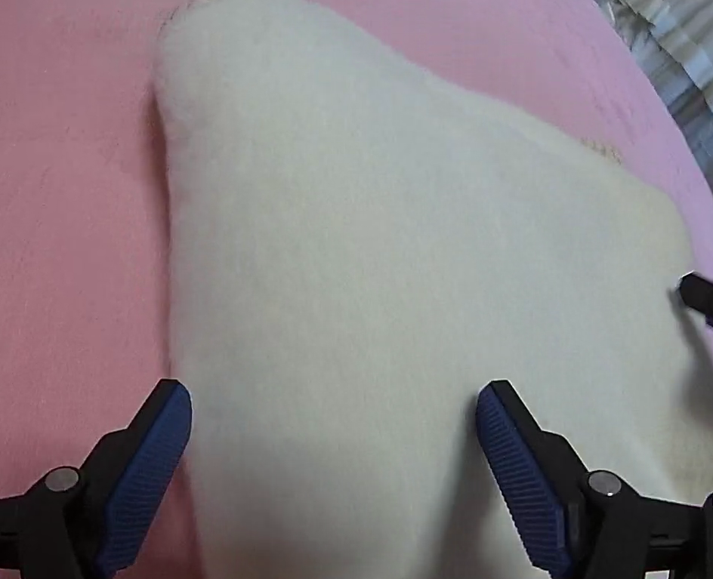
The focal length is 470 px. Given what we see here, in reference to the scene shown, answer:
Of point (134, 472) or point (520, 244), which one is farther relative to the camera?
point (520, 244)

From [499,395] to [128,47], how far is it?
23.3 cm

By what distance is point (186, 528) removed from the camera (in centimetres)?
13.1

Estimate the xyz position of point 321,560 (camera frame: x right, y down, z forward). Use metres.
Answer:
(-0.008, 0.069, 0.104)

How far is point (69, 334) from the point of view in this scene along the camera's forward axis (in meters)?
0.138

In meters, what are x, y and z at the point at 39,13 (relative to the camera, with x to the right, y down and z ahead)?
(-0.186, -0.163, 0.192)

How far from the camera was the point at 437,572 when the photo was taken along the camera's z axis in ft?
0.345

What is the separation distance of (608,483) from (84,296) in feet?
0.539

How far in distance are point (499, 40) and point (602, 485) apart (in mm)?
392

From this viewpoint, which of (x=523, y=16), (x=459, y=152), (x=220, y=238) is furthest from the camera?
(x=523, y=16)

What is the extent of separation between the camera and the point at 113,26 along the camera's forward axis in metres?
0.207

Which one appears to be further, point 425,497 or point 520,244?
point 520,244

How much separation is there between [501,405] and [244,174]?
10.2cm

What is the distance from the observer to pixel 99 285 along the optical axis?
0.487 ft

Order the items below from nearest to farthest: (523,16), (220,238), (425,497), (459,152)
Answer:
1. (425,497)
2. (220,238)
3. (459,152)
4. (523,16)

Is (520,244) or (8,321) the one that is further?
(520,244)

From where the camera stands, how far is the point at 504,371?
139 millimetres

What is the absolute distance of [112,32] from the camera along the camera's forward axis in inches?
8.06

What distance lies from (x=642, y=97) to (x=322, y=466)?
0.570 meters

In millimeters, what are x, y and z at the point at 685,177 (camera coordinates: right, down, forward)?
(377, -121, 422)

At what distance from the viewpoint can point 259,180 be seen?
0.140 meters

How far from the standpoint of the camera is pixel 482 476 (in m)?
0.119

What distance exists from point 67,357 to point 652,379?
0.234 m
